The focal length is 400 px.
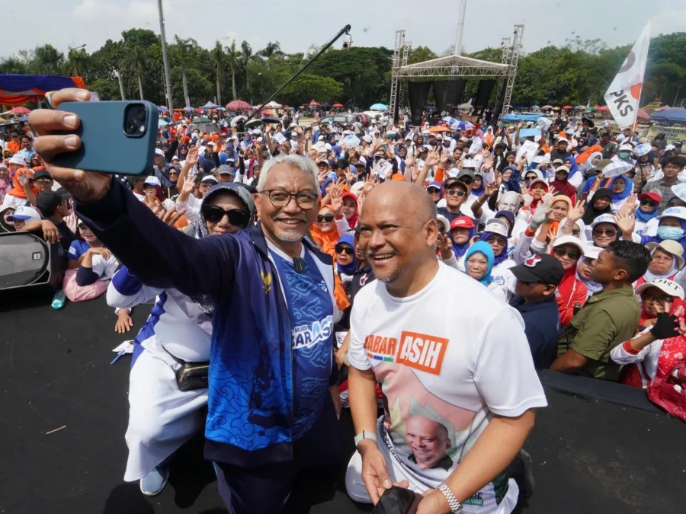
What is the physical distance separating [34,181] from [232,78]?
52.6 metres

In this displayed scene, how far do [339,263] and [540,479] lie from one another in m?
2.63

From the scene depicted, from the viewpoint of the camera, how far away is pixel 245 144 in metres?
14.5

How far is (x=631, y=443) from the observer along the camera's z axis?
249 centimetres

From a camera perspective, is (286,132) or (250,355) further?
(286,132)

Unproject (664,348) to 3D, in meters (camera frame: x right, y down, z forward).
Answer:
(2.10, 0.60, 2.85)

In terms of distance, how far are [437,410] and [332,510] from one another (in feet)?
3.22

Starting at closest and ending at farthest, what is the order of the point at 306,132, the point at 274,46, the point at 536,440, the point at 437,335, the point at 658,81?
the point at 437,335 < the point at 536,440 < the point at 306,132 < the point at 658,81 < the point at 274,46

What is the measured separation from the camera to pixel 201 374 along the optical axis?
2084mm

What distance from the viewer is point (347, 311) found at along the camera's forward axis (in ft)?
12.3

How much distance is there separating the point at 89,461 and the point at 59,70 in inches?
2355

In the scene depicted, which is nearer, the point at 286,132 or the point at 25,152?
the point at 25,152

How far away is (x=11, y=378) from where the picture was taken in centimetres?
276

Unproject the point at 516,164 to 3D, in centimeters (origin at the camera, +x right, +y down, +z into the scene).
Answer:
(443, -241, 1079)

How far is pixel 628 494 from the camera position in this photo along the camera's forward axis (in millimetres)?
2194

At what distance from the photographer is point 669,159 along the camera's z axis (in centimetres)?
671

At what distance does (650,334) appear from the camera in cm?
269

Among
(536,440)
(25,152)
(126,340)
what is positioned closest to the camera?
(536,440)

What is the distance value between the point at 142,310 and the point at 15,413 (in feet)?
4.82

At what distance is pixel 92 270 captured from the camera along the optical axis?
339 centimetres

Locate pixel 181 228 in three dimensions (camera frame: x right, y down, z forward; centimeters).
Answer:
(-155, -28, 368)

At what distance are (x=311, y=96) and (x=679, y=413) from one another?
194ft

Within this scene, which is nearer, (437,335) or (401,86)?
(437,335)
